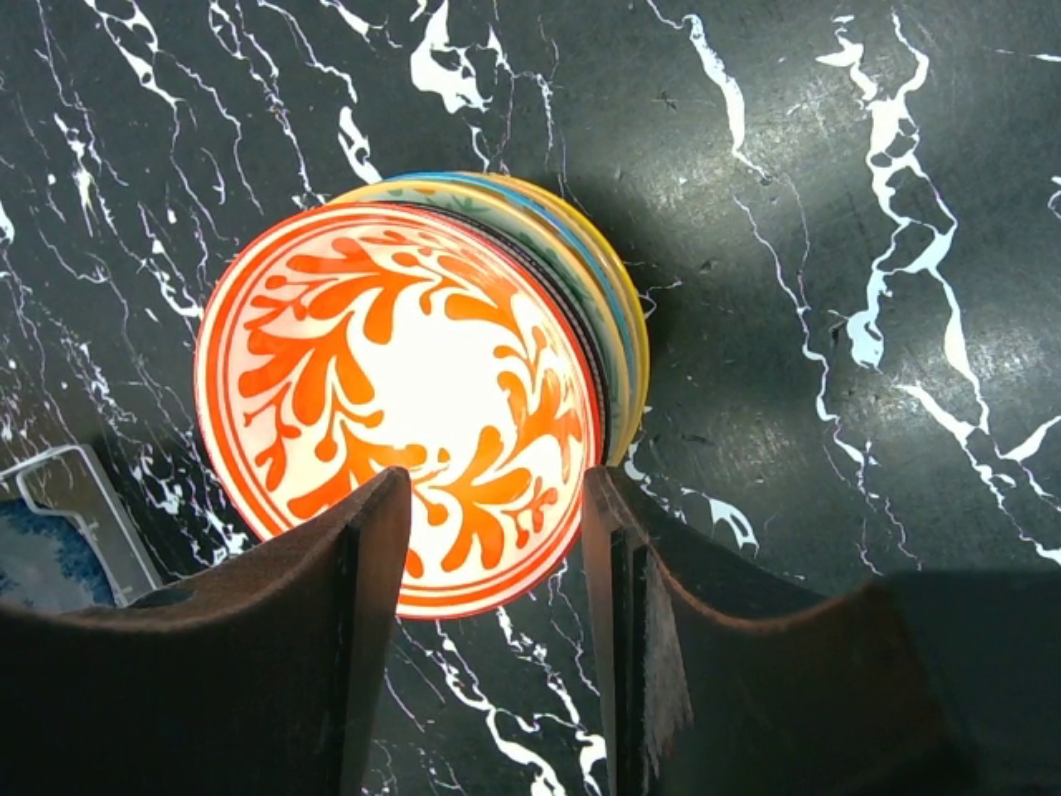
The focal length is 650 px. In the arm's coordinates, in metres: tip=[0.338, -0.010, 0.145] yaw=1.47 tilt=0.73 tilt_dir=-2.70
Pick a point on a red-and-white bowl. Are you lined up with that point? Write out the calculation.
Red-and-white bowl: pixel (398, 398)
Spot straight below the gripper: (559, 427)
Gap right in the image ≈ -0.059 m
Gap up in the image ≈ -0.001 m
Image right, in the arm's axes = (cos(yaw), sin(yaw)) = (cos(1.47), sin(1.47)) = (0.101, 0.995)
Image up, in the arm's axes = (-sin(yaw), cos(yaw)) = (-0.995, 0.101)
Move = gap right × image right + gap up × image up = -0.059 × (0.101, 0.995) + (-0.001) × (-0.995, 0.101) = (-0.005, -0.059) m
Goal = tip + move = (0.338, -0.010) + (-0.005, -0.059) = (0.333, -0.069) m
Distance to move = √((-0.005)² + (-0.059)²) = 0.059 m
Lined up (within 0.02 m)? 0.059 ≥ 0.02, so no
